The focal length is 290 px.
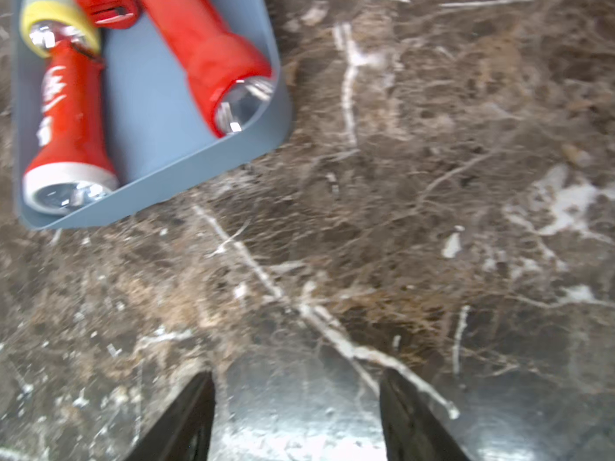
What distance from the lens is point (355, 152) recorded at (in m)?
0.158

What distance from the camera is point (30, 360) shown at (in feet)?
0.715

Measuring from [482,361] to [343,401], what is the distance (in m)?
0.065

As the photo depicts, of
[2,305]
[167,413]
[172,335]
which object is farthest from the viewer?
[2,305]

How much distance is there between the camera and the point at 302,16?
0.582ft

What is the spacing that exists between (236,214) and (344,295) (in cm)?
7.8

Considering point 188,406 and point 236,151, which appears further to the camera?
point 236,151

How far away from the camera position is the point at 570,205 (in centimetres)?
12.8

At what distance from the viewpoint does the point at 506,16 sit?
143 millimetres

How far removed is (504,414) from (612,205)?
91mm

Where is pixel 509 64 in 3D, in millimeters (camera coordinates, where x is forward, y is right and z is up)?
(140, 95, 73)

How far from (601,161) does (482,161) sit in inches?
1.67

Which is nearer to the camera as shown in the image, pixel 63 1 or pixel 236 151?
pixel 236 151

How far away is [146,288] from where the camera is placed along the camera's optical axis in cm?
19.2

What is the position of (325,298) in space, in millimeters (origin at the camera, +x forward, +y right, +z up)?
(155, 9, -33)

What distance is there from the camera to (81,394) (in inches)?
7.82

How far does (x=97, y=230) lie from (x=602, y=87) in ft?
0.979

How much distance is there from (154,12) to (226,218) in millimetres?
124

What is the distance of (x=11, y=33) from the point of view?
0.282 metres

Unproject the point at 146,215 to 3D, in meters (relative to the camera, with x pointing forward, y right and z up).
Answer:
(0.199, -0.112, 0.010)

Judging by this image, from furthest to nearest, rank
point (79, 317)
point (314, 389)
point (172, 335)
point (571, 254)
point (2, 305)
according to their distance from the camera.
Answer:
point (2, 305) → point (79, 317) → point (172, 335) → point (314, 389) → point (571, 254)

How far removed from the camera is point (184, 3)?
0.159 metres

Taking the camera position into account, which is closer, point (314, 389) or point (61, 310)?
point (314, 389)
